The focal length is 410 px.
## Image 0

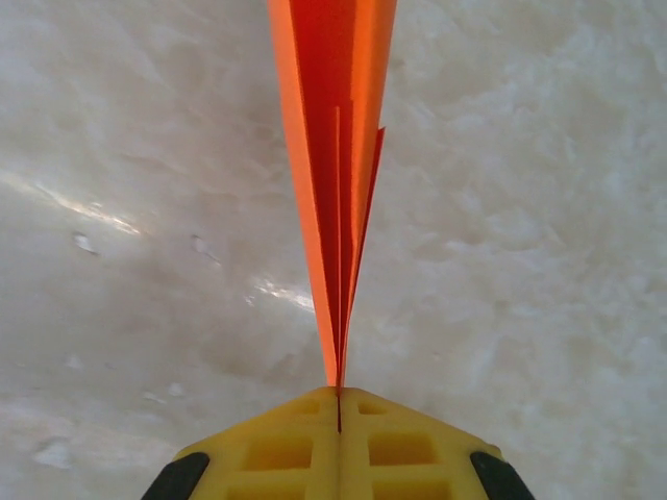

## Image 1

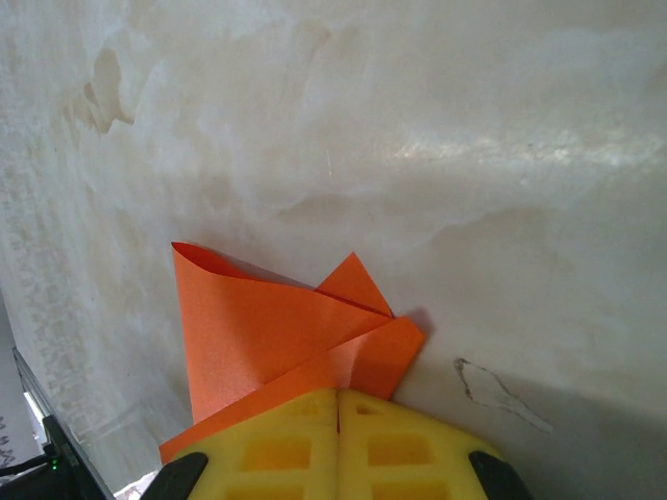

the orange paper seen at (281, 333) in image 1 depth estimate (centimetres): 10.0
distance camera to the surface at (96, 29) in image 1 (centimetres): 14.3
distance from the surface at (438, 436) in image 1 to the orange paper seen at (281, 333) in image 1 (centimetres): 4.6
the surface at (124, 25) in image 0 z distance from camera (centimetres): 19.2
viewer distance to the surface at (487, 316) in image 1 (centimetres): 6.4
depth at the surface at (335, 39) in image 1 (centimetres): 7.2
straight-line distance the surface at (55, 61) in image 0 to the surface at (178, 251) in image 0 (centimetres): 10.0
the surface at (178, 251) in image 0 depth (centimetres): 20.2
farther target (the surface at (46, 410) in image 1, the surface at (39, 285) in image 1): surface at (46, 410) in image 1
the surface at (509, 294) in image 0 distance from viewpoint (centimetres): 27.4
